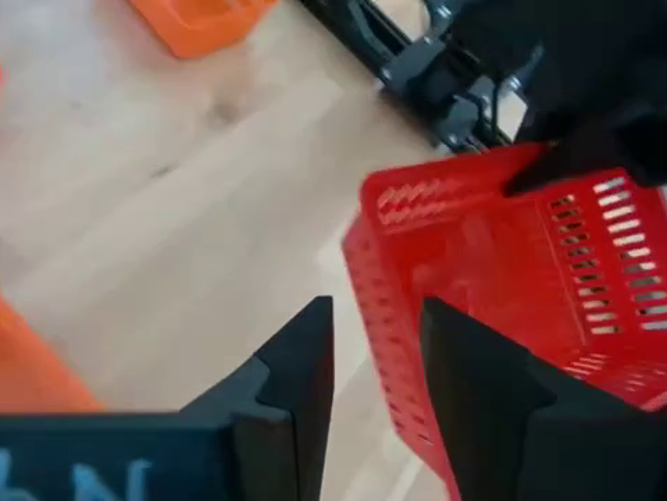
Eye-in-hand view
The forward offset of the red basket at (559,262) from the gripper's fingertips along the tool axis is 12.5 cm.
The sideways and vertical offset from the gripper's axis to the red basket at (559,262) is 11.1 cm right and 3.5 cm down.
